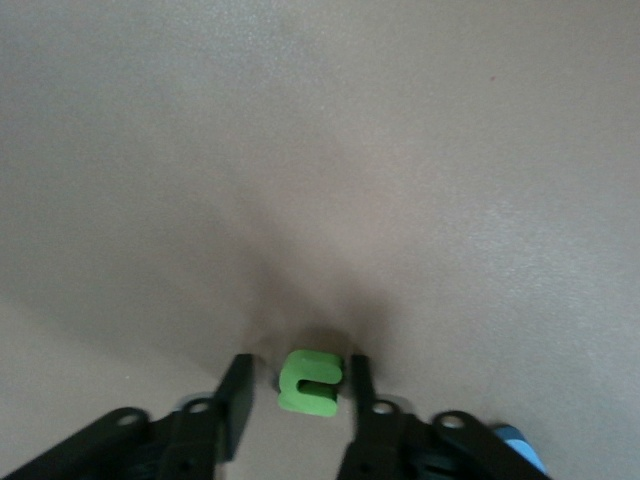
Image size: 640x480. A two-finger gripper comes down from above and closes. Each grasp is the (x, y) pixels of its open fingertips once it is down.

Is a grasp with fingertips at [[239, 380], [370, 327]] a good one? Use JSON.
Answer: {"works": false, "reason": "slips"}

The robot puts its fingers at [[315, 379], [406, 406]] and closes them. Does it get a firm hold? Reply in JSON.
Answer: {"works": false, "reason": "finger_hits_object"}

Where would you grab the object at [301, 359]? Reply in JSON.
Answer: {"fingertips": [[256, 366], [369, 392]]}

